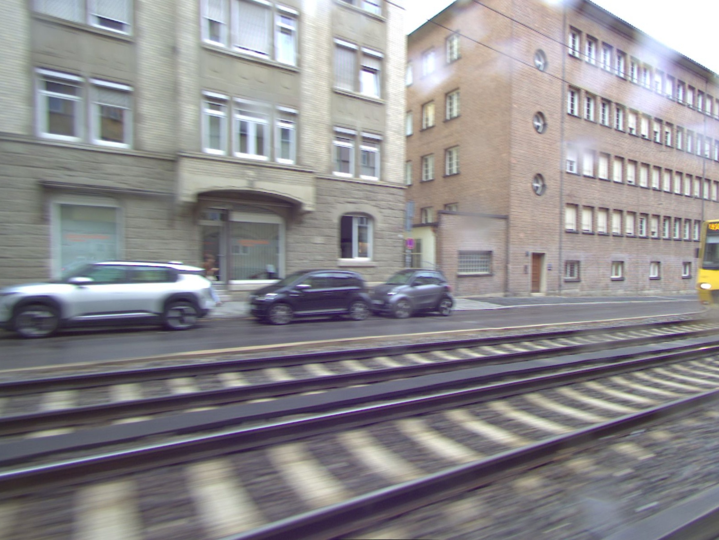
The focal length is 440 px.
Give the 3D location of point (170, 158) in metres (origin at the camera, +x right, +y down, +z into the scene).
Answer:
(-6.13, -3.50, 14.95)

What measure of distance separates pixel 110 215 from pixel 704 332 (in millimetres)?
17967

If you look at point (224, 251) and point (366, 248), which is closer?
point (224, 251)

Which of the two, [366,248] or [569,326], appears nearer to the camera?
[569,326]

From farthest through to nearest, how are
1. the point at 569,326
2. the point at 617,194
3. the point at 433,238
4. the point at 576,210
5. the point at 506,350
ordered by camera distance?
the point at 617,194 → the point at 576,210 → the point at 433,238 → the point at 569,326 → the point at 506,350

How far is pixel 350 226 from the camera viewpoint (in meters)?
22.3

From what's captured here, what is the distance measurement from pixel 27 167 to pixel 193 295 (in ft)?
21.9

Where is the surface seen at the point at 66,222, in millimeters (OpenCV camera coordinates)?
(-8866, -1383, 14094)

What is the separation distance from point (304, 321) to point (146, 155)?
7618 mm

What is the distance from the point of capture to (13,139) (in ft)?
42.6

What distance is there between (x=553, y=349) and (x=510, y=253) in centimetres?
1589

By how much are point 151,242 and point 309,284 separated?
5.38m

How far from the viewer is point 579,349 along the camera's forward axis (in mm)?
8595

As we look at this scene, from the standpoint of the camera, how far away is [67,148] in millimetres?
13547

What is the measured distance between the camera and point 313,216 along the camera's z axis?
691 inches

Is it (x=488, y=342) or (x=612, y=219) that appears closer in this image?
(x=488, y=342)

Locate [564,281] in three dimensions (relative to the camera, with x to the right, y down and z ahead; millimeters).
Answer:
(12389, 632, 25883)

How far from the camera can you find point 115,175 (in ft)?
46.6

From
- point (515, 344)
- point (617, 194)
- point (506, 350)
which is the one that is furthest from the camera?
point (617, 194)

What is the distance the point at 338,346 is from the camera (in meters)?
8.16

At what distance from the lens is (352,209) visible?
60.5ft

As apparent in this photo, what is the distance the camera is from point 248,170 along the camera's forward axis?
1534 centimetres

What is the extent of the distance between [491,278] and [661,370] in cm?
1614
